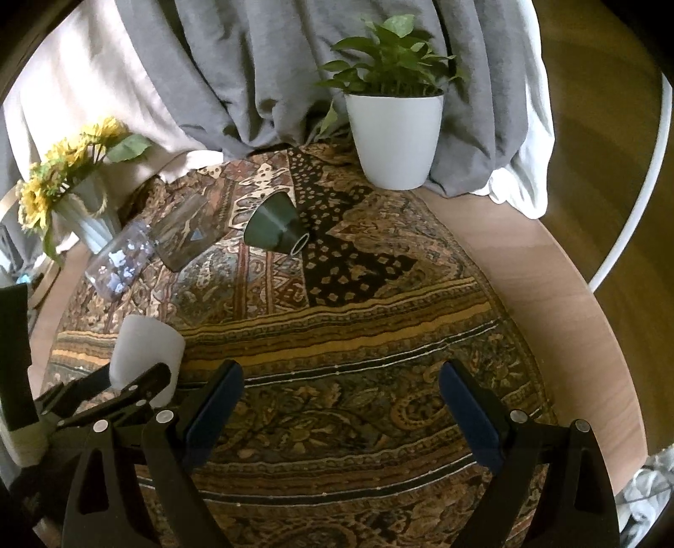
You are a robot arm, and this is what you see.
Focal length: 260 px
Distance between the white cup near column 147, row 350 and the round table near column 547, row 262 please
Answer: Looks like 44.2 centimetres.
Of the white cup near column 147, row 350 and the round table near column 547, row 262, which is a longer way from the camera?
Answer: Farther: the round table
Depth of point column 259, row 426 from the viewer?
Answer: Estimated at 17.4 centimetres.
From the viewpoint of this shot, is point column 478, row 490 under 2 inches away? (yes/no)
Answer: No.
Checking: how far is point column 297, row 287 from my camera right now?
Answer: It's 26.3 centimetres away.
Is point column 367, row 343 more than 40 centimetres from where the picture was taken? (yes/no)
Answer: No.
